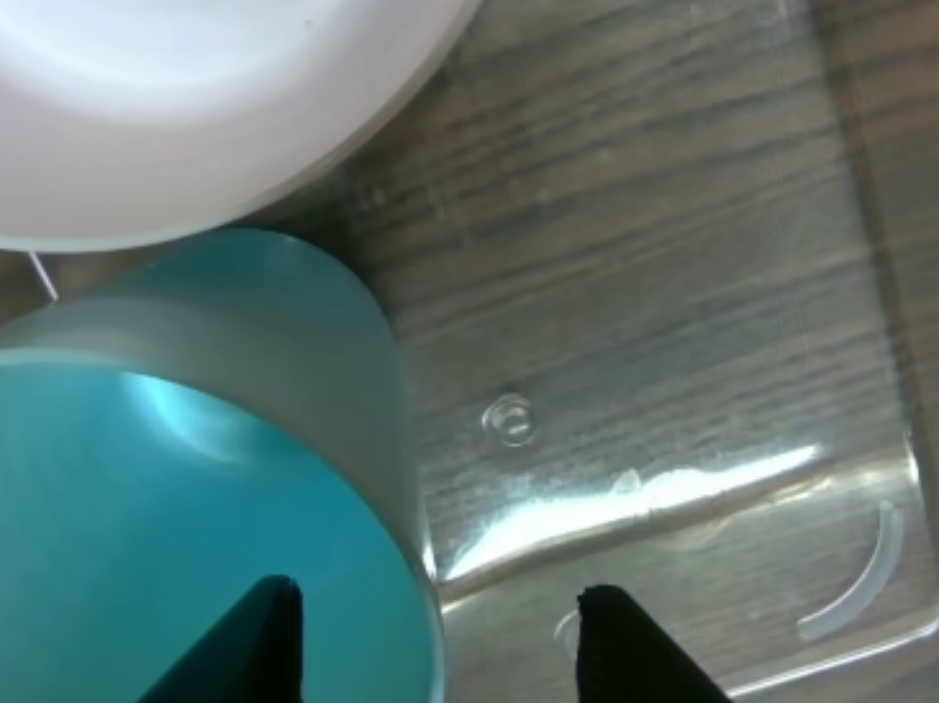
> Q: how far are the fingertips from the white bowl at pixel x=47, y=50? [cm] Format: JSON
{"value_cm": 10.8}
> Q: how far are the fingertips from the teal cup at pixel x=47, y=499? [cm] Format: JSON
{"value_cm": 8.7}
